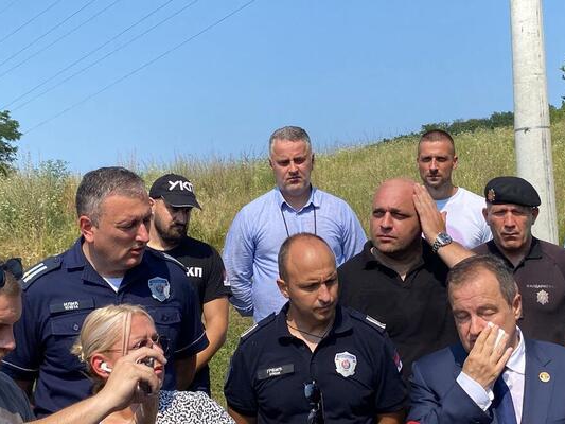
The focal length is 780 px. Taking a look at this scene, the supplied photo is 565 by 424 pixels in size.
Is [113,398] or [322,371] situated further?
[322,371]

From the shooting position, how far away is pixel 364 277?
13.3 ft

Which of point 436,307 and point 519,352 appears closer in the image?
point 519,352

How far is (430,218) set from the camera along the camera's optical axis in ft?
13.1

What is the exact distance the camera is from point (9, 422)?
261 centimetres

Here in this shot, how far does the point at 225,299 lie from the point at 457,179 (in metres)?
8.65

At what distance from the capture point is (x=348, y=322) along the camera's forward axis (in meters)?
3.58

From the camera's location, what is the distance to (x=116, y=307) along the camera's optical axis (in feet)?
10.3

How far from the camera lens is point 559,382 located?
2959 millimetres

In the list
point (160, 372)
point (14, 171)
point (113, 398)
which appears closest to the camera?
point (113, 398)

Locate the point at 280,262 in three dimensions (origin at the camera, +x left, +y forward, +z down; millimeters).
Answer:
(10, 3652, 237)

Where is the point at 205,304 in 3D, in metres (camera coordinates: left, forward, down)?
(0.51, 5.12, 0.61)

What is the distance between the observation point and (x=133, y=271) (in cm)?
375

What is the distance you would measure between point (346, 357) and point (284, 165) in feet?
6.76

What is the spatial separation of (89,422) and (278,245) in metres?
2.85

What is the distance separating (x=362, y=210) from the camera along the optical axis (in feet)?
39.7

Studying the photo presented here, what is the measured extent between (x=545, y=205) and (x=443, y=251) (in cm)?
162

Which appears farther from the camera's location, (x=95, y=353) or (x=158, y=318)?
(x=158, y=318)

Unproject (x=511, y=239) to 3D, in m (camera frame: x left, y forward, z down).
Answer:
(-1.22, 4.14, 0.14)

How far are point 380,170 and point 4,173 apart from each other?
23.5 feet

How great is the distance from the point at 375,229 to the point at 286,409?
106cm

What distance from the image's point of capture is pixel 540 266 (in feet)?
13.7

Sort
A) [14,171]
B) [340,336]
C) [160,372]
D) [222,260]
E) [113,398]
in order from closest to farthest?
[113,398] < [160,372] < [340,336] < [222,260] < [14,171]
